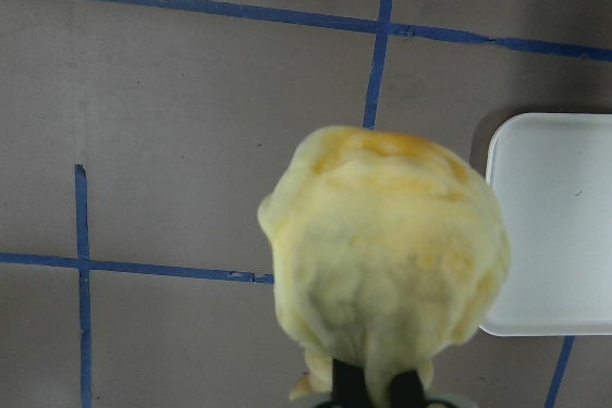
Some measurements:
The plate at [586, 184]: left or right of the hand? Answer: The plate at [586, 184]? right.
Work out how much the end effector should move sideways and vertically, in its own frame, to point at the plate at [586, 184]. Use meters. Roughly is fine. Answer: It's 0.22 m right and 0.03 m up.
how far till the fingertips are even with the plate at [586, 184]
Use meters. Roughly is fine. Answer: The plate at [586, 184] is 0.31 m ahead.
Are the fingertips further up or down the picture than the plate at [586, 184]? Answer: In the picture, the fingertips appear further down.
